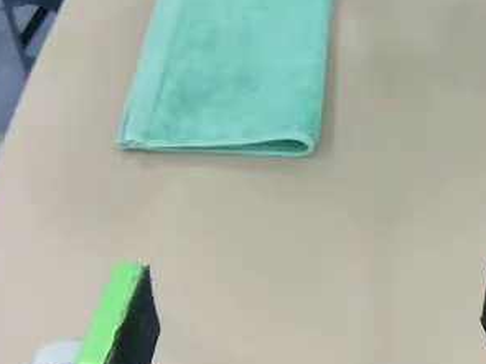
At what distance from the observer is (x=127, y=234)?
0.462 metres

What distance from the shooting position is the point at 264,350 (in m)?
0.407

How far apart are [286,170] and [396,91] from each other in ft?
0.397

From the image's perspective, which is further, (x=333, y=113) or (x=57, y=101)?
(x=57, y=101)

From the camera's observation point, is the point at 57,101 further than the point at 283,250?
Yes

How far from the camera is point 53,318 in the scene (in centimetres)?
43.5

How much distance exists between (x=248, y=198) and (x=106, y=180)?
120 millimetres

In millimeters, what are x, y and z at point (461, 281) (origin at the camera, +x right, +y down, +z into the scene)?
(156, 74, 410)

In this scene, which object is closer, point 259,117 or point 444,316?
point 444,316

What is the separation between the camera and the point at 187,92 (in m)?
0.520

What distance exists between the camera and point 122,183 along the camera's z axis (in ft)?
1.591

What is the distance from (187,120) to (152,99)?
1.62 inches

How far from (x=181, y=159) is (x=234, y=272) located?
110mm

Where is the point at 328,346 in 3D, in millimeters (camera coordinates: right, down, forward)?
(57, 115, 401)

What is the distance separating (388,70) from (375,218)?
14.5 cm

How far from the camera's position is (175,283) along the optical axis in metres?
0.438

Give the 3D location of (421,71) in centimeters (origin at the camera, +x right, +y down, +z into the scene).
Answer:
(15.6, -9.6, 50.4)

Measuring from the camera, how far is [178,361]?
0.409m

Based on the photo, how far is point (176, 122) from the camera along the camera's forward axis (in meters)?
0.506

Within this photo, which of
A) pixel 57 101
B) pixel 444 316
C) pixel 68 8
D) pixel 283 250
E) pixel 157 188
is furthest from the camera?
pixel 68 8

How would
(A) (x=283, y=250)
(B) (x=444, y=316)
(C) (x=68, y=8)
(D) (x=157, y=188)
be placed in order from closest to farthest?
(B) (x=444, y=316), (A) (x=283, y=250), (D) (x=157, y=188), (C) (x=68, y=8)

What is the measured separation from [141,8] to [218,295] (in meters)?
0.311

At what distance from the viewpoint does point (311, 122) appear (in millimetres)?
480
